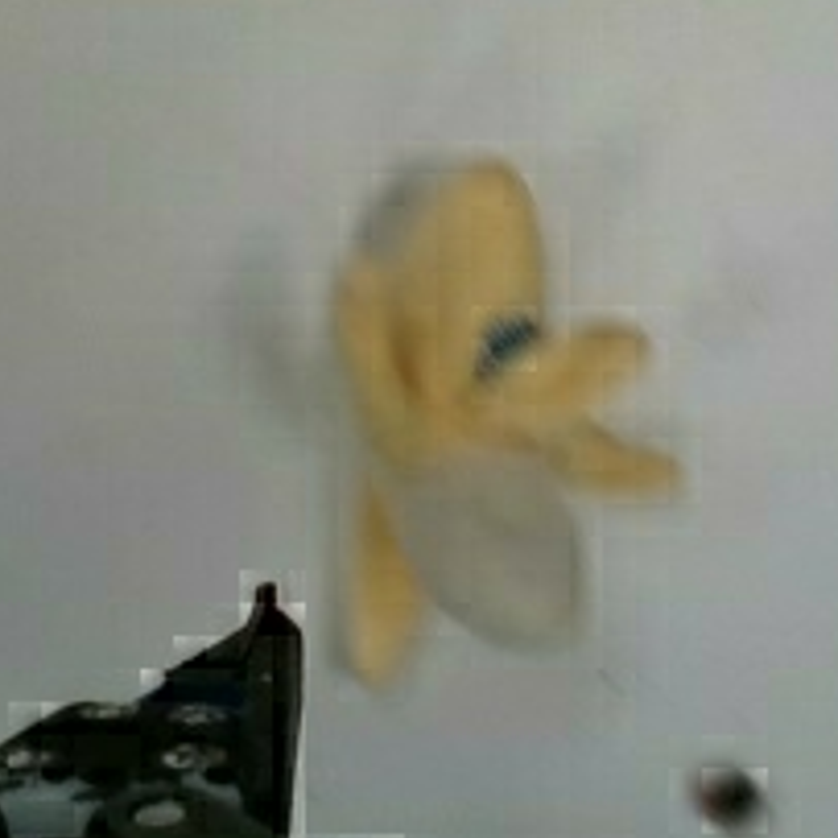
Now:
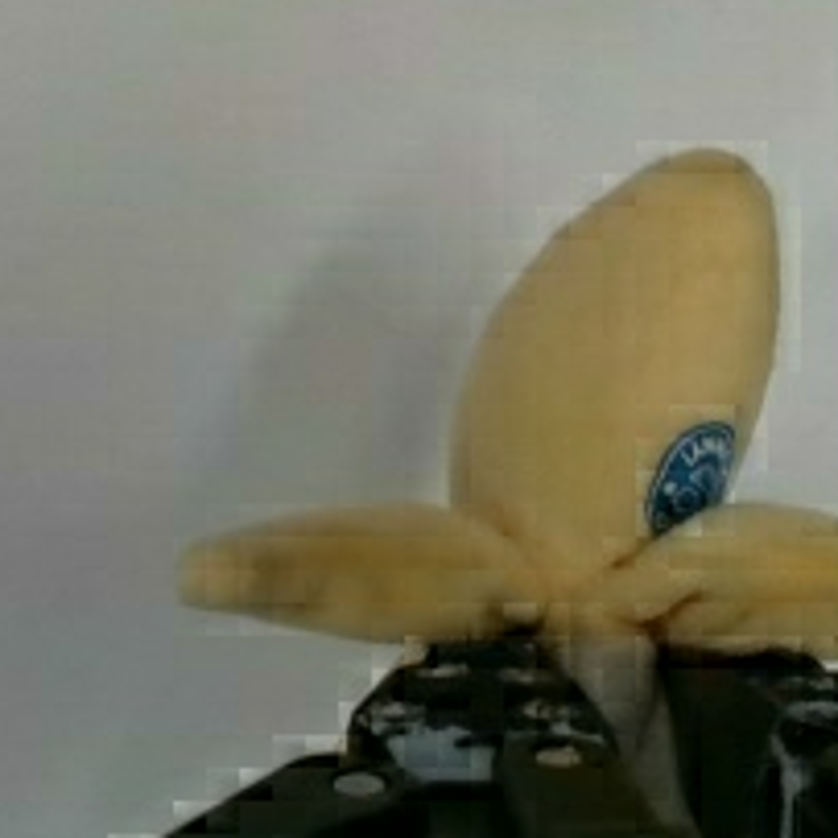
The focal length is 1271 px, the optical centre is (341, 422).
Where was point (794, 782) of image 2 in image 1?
on the gripper
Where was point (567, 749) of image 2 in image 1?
on the gripper
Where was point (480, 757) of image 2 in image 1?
on the gripper
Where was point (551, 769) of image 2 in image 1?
on the gripper
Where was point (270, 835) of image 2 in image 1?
on the gripper
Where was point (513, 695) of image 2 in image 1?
on the gripper
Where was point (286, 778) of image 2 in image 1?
on the gripper
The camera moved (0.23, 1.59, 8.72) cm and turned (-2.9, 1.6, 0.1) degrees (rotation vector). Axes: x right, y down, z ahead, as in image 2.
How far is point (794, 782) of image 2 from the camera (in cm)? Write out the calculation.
Match in image 1: it moves with the camera, so can't triangulate
Depth ≈ 12.1 cm
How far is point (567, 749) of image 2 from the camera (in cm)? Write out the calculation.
Match in image 1: it moves with the camera, so can't triangulate
Depth ≈ 11.7 cm
